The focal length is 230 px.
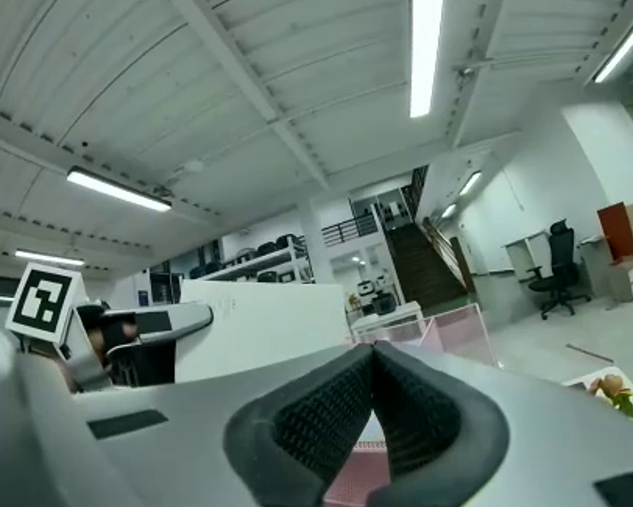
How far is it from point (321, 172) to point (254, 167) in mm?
896

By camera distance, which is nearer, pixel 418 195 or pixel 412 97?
pixel 412 97

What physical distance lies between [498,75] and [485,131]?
49.24 inches

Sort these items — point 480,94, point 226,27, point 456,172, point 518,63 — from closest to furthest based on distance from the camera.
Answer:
1. point 226,27
2. point 518,63
3. point 480,94
4. point 456,172

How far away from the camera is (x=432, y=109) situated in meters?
2.240

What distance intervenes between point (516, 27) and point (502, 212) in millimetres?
3487

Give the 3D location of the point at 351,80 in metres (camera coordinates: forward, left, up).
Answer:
(1.776, -0.243, 1.546)

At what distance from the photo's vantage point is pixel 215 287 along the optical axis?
271mm

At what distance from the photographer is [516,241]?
10.138 feet

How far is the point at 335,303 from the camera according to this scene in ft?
1.017

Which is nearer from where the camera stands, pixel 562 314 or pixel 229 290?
pixel 229 290

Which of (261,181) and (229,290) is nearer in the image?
(229,290)

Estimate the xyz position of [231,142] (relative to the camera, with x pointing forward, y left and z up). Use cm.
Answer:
(227.8, 90.7, 109.4)

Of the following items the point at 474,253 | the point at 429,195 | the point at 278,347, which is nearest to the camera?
the point at 278,347

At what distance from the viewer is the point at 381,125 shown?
2.470 meters

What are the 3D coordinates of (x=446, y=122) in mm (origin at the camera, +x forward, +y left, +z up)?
(2492, -1660, 1745)

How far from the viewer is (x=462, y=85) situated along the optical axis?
1830 millimetres

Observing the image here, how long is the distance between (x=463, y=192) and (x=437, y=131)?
6.710 feet

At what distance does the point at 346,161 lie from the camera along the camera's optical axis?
10.385 ft

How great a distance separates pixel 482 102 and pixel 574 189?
1.703 metres

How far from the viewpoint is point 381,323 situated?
2476 mm

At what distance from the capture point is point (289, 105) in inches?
78.55

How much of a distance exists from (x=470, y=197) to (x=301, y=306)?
5409mm
